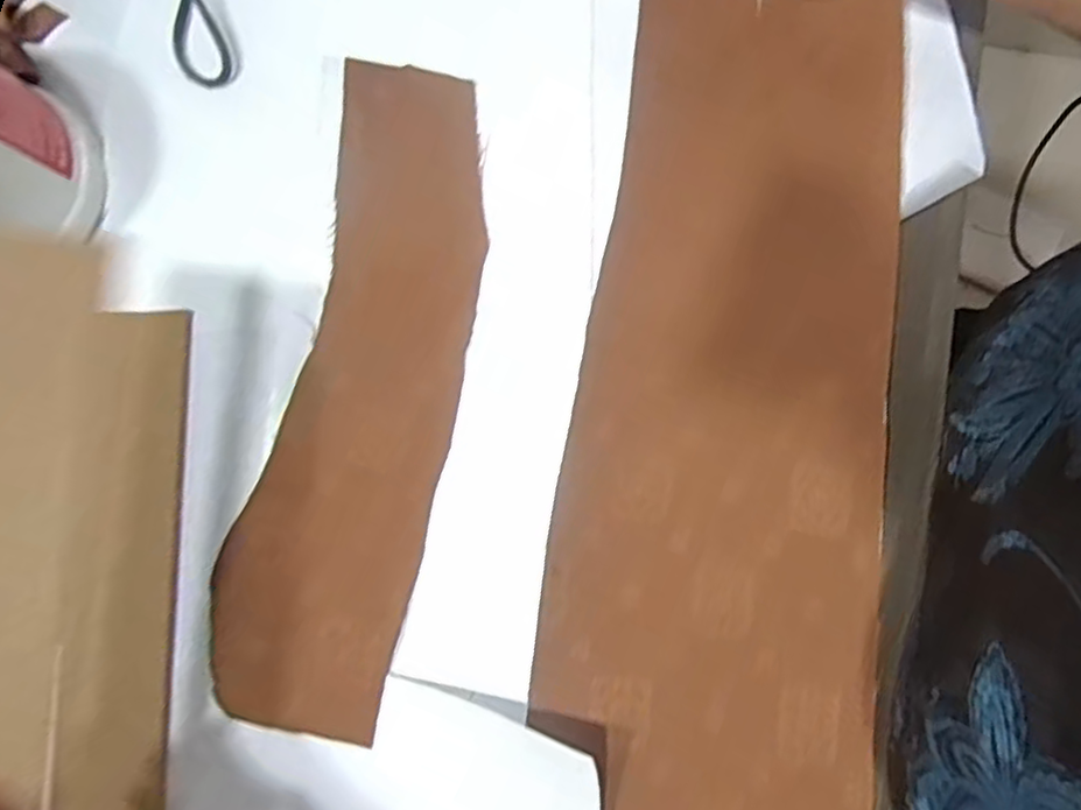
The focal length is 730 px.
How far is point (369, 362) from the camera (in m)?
0.388
